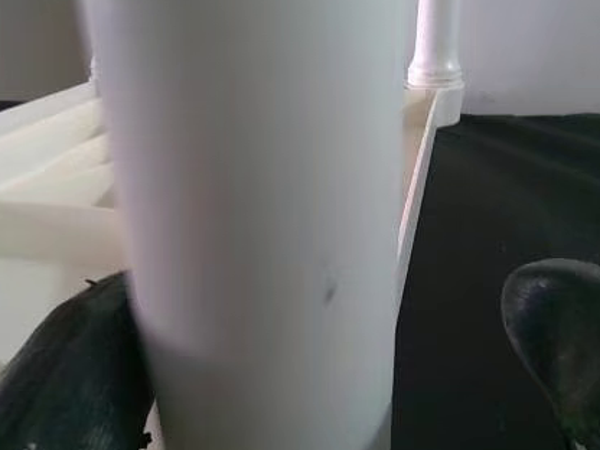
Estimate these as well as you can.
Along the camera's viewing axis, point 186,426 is 75 mm out.
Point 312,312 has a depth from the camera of 68 mm.
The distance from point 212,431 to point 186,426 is 4 mm.
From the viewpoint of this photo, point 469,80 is 561 mm away.
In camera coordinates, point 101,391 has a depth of 67 mm.
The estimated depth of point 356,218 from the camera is 68 mm.
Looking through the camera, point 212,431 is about 73 mm away.
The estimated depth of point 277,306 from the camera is 66 mm.
